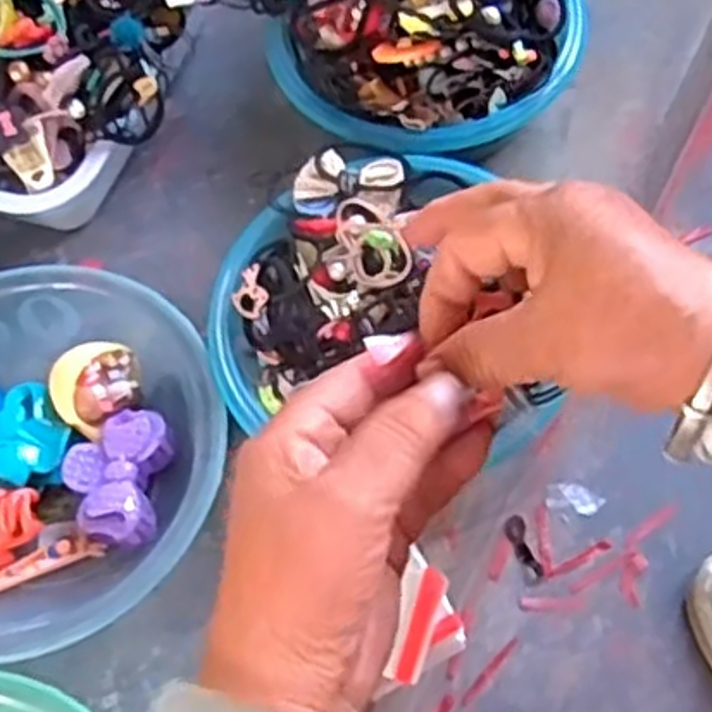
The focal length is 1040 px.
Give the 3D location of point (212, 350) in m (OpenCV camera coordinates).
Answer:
(-0.086, -0.004, 0.640)

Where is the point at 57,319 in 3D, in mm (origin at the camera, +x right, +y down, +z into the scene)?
(-197, -25, 705)

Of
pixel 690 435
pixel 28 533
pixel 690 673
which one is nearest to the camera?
pixel 690 435

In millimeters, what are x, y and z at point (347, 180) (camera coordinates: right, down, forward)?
(-5, -114, 668)

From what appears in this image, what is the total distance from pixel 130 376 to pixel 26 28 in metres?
0.25

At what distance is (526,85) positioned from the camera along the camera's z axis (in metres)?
0.71

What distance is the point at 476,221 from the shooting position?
0.34m

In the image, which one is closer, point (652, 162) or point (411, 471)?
point (411, 471)

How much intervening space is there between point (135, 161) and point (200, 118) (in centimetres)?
6.4

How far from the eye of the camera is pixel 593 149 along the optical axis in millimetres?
773

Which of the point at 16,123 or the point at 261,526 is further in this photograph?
the point at 16,123

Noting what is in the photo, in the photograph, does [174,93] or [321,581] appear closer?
[321,581]

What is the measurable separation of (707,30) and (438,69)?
10.09 inches

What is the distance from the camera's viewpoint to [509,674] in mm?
785

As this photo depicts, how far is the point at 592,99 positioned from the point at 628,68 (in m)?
0.04

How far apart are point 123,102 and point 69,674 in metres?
0.37

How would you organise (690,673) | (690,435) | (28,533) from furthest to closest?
(690,673), (28,533), (690,435)

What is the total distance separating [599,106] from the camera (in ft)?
2.56

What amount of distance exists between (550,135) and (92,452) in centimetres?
40.7

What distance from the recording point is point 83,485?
0.65 meters

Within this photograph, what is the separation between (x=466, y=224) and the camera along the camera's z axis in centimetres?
34.1

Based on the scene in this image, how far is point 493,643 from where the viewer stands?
0.80 metres

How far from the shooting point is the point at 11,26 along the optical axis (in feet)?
2.33
